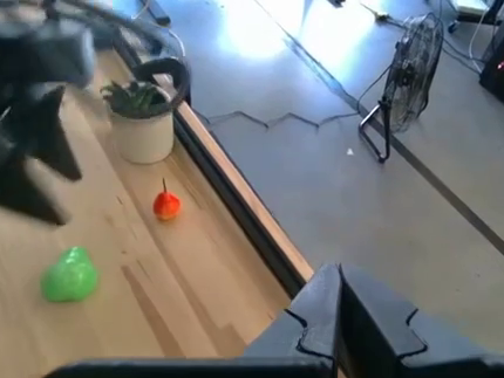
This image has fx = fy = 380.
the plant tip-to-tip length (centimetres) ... 6.7
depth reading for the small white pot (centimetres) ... 46.3
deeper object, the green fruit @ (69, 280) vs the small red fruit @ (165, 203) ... small red fruit
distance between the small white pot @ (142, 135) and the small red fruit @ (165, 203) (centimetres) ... 9.4
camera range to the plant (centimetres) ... 45.8
